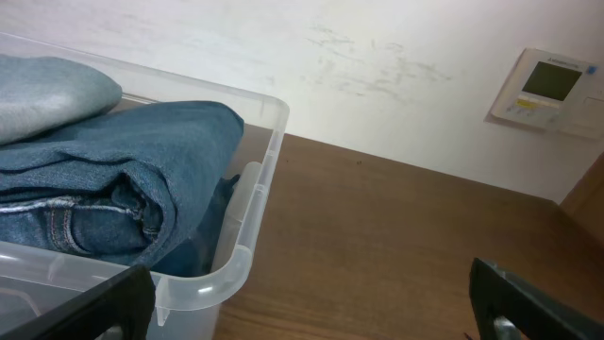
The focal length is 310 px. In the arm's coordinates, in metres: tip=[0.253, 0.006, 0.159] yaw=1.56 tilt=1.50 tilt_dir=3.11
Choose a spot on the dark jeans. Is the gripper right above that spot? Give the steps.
Dark jeans: at (112, 179)
Going straight down, the gripper lands: below the picture
Offset right in the picture ≈ -0.096 m
Offset up in the picture ≈ 0.074 m
Picture right, in the arm's axes = (cos(yaw), sin(yaw)) = (cos(1.56), sin(1.56)) = (0.011, 1.000)
Picture up, in the arm's axes = (-sin(yaw), cos(yaw)) = (-1.000, 0.011)
Move = offset right · picture right + offset up · picture up = -0.096 · (0.011, 1.000) + 0.074 · (-1.000, 0.011) = (-0.075, -0.095) m
New position = tip + move = (0.253, 0.006) + (-0.075, -0.095) = (0.178, -0.089) m
Length of the move = √((-0.075)² + (-0.095)²) = 0.121 m
Lined up (within 0.02 m)? 0.121 ≥ 0.02, so no
